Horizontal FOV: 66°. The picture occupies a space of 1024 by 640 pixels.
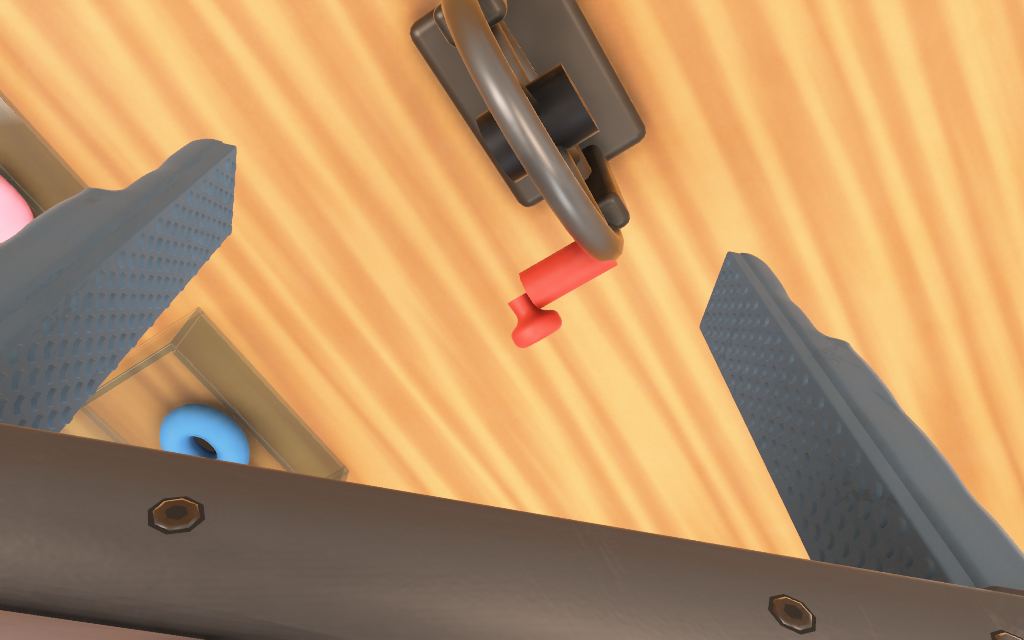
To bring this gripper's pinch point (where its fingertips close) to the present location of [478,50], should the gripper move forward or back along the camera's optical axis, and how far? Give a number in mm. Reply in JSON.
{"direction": "forward", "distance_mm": 27}

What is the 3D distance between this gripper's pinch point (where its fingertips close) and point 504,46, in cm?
11.6

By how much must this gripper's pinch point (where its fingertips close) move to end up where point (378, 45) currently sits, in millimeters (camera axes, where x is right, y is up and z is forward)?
(-53, 104, 148)

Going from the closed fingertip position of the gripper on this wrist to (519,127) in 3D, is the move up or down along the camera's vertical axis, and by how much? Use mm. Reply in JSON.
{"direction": "up", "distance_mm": 36}

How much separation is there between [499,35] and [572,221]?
0.089m

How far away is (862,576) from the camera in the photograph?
0.083m

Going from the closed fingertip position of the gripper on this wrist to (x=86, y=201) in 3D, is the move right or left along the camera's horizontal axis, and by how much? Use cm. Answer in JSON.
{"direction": "left", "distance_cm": 7.1}

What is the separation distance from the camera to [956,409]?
45.1 centimetres

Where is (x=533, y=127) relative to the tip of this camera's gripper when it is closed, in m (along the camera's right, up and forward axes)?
(0.014, 0.037, 0.026)

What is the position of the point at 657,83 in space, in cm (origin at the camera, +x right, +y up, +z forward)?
(6.8, 11.0, 36.4)

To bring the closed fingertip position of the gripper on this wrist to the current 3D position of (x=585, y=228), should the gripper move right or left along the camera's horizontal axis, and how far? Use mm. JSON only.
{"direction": "right", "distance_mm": 32}

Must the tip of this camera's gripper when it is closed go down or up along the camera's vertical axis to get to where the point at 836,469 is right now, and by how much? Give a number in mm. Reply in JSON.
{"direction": "down", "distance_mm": 47}

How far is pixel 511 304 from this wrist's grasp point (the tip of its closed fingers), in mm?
87

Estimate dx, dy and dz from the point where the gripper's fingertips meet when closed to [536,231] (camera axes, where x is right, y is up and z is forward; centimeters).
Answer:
(2.0, 2.4, 19.1)

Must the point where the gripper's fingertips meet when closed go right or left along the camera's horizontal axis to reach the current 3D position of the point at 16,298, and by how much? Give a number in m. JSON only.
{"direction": "left", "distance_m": 0.063}

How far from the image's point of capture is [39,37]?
0.353 meters

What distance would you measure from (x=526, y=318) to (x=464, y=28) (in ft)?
0.342

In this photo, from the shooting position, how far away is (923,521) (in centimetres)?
11.6

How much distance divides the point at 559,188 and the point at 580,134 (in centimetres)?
4.8

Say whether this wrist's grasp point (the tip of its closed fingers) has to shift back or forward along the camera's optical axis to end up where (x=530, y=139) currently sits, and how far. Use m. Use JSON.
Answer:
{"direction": "forward", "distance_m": 0.026}
